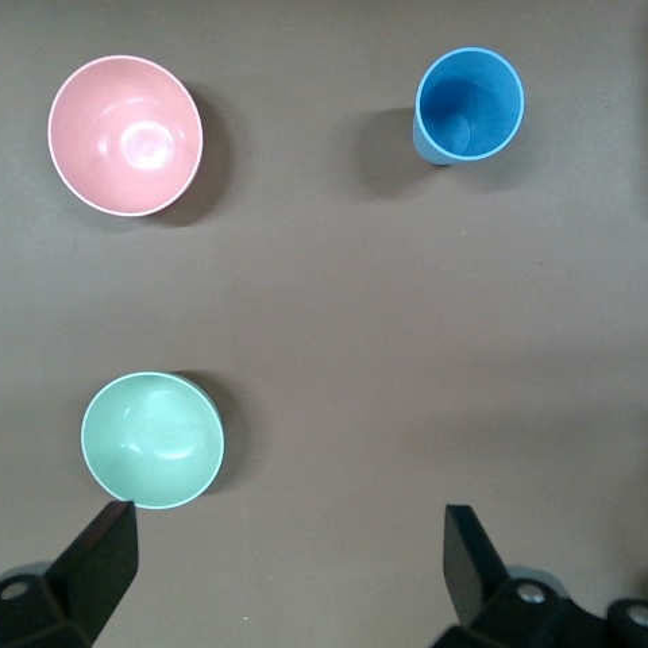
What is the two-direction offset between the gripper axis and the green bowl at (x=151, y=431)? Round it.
left: 17 centimetres, down: 9 centimetres
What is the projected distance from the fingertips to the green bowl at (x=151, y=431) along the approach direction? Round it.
37 centimetres
